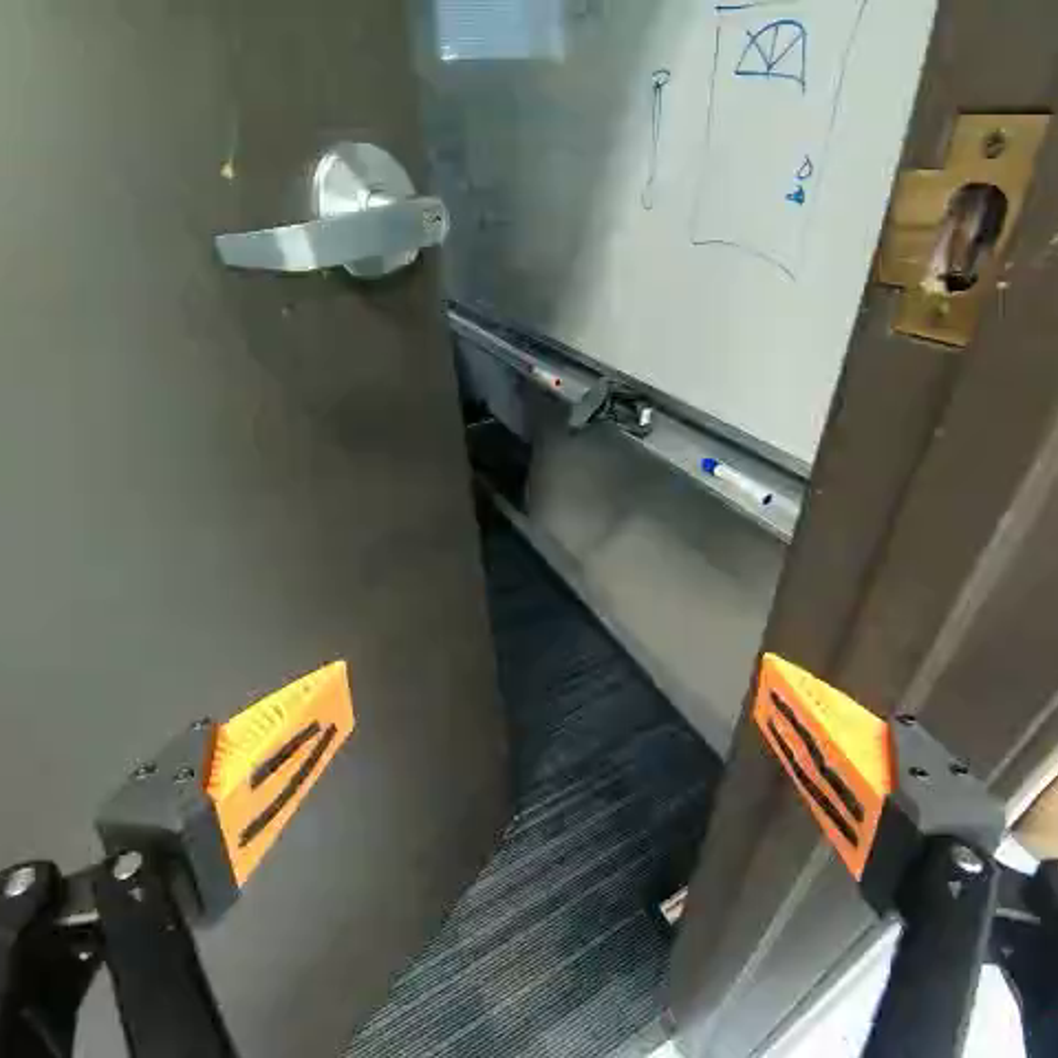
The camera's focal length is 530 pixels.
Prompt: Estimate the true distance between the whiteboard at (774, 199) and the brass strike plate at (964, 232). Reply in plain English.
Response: 47.1 centimetres

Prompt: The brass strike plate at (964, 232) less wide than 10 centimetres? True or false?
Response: True.

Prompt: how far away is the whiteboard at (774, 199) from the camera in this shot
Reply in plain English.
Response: That's 55.8 centimetres.

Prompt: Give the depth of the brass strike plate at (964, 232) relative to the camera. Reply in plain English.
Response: Roughly 18.0 centimetres from the viewpoint.

